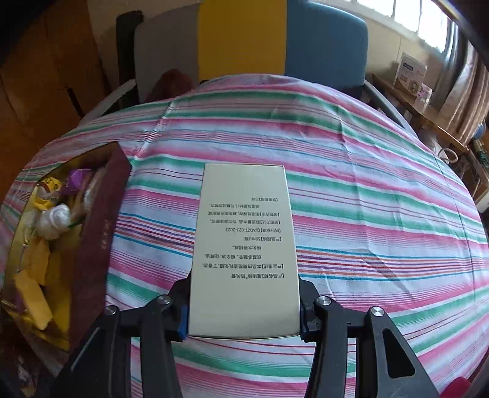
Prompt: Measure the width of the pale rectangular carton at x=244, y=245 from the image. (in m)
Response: 0.050 meters

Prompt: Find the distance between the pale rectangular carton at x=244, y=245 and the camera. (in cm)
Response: 8.9 centimeters

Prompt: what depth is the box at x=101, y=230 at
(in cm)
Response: 16.7 centimeters

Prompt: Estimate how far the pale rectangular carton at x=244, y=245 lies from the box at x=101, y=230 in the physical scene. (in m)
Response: 0.178 meters

